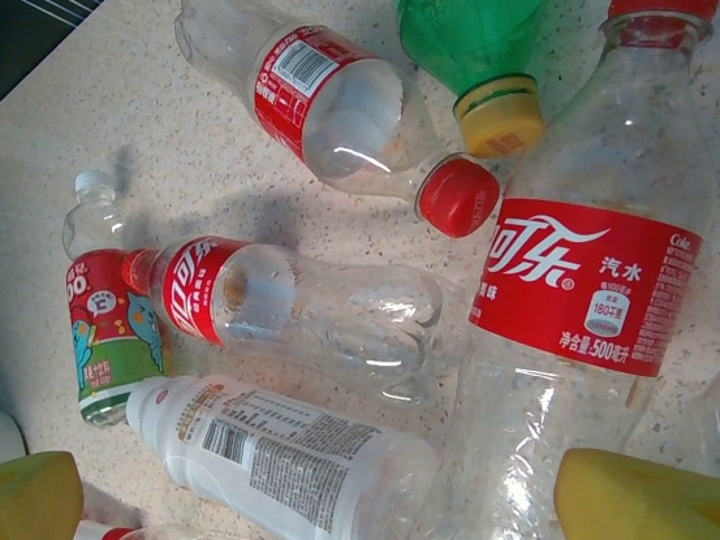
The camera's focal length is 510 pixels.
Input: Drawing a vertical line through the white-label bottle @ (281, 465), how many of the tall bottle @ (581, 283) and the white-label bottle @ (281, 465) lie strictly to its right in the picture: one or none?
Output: one
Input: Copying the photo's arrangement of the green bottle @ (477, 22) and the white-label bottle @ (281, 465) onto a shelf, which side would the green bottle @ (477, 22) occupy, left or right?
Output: right
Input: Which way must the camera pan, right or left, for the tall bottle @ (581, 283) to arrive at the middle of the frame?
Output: right
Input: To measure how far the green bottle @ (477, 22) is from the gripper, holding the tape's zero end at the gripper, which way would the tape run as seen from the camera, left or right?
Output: right
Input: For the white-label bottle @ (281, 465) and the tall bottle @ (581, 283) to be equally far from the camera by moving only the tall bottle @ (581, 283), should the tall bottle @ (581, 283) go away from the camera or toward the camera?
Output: away from the camera
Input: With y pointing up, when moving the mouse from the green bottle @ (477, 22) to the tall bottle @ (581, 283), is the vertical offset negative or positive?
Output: negative
